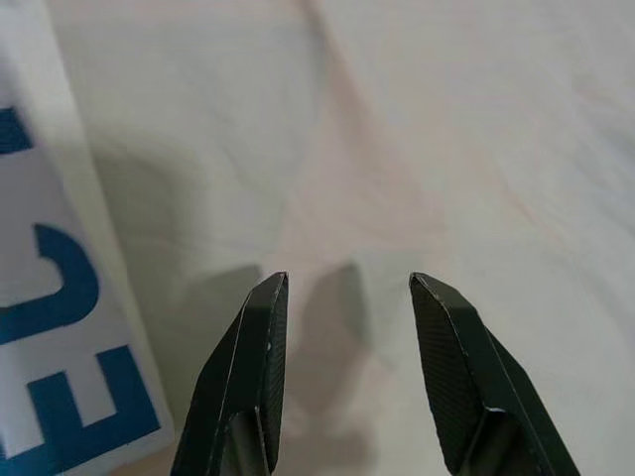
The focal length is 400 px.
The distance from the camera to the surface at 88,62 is 13 centimeters.
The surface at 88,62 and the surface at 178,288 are 8 centimeters apart.
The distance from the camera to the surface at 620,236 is 19 centimeters.
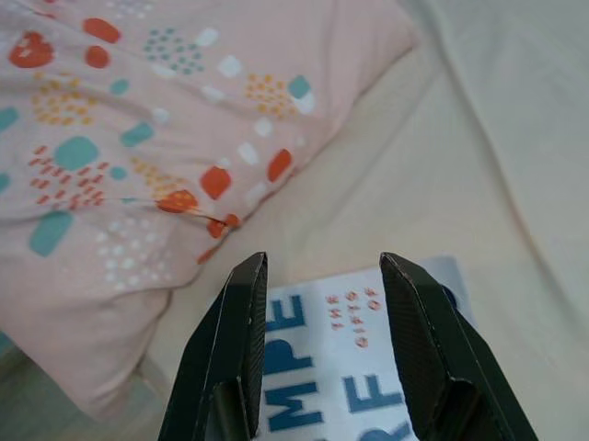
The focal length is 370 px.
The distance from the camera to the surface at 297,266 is 36 centimeters.
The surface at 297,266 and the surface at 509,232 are 21 centimeters apart.
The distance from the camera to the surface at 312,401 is 27 centimeters.
